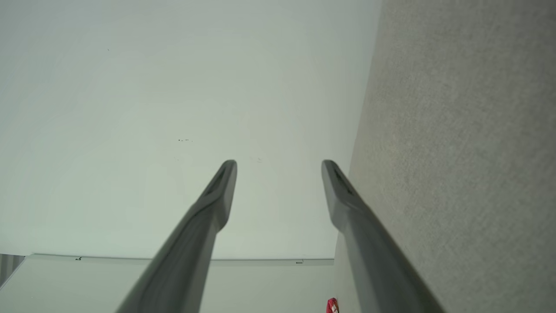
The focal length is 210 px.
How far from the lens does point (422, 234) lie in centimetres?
20.8

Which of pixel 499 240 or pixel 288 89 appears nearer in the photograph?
pixel 499 240

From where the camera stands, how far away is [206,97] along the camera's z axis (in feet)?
2.042

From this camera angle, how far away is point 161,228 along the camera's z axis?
0.966 meters

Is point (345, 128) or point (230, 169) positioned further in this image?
point (345, 128)

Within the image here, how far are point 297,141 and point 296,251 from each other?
658mm

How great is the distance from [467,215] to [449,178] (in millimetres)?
32

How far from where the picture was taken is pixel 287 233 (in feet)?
3.227

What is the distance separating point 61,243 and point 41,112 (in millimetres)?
736

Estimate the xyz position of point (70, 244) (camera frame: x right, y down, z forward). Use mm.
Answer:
(-1034, 458, 1004)

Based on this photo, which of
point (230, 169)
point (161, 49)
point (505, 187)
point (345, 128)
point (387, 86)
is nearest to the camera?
point (230, 169)

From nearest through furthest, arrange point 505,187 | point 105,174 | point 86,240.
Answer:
point 505,187, point 105,174, point 86,240

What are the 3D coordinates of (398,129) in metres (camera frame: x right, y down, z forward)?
(0.146, -0.029, 0.251)

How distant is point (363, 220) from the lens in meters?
0.072

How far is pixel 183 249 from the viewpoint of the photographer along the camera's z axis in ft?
0.208

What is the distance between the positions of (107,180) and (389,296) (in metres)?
1.033

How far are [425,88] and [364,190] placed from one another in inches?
8.26

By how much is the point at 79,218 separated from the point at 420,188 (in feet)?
4.237

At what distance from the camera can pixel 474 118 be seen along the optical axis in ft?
0.490

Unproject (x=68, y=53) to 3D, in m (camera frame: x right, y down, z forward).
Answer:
(-0.570, -0.274, 0.549)

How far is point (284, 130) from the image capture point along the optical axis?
0.671 m

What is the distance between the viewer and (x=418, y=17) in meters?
0.211

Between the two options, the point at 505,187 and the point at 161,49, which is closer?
the point at 505,187
